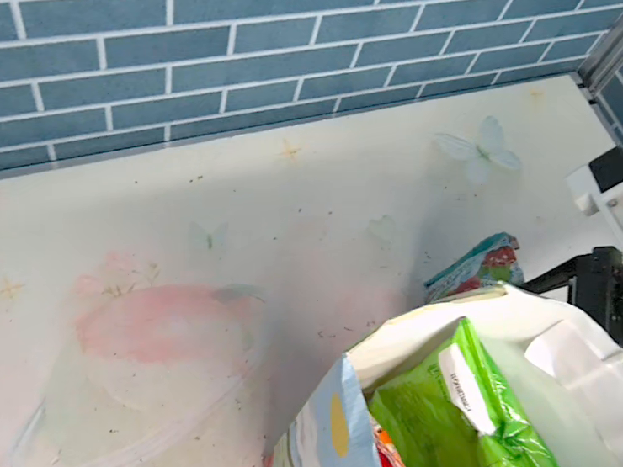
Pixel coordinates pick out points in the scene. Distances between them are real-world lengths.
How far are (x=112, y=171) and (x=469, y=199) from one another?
1.350ft

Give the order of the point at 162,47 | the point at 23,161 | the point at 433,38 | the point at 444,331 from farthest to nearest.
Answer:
the point at 433,38 → the point at 23,161 → the point at 162,47 → the point at 444,331

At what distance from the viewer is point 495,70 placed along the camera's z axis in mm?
805

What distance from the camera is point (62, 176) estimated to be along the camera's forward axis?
58.2cm

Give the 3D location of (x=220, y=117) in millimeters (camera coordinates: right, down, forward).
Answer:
(-107, -120, 658)

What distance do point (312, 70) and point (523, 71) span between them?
352 millimetres

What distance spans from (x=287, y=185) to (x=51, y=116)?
24.9 centimetres

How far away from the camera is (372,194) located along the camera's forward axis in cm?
66.3

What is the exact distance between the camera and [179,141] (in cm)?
64.0

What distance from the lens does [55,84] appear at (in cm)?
53.6

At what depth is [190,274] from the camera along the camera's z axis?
22.11 inches

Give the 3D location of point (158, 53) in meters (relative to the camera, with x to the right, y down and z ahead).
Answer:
(-0.147, -0.158, 0.553)

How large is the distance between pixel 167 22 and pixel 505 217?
432mm

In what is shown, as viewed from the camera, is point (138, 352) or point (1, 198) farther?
point (1, 198)

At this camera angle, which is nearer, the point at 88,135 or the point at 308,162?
the point at 88,135

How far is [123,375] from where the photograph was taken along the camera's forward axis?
49.8 centimetres

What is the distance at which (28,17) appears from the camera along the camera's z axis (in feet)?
1.55

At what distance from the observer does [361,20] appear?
621 mm

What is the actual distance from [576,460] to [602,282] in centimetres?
12.2

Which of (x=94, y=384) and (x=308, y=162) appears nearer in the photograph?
(x=94, y=384)

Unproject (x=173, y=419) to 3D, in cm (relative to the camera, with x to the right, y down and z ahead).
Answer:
(-12.3, 15.7, 49.0)

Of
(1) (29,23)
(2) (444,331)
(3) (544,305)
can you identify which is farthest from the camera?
(1) (29,23)

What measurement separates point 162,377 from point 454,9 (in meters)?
0.49
